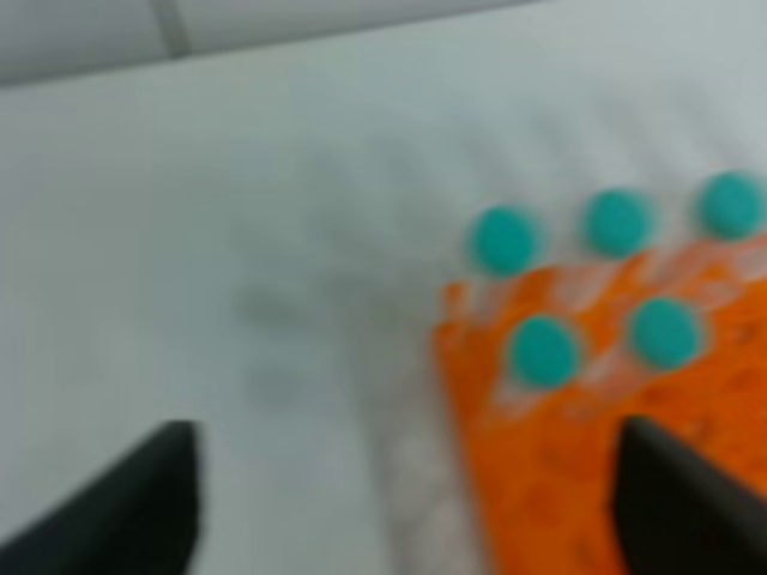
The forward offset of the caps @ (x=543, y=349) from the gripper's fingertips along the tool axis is 7 cm.
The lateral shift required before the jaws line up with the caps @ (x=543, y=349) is 4 cm right.
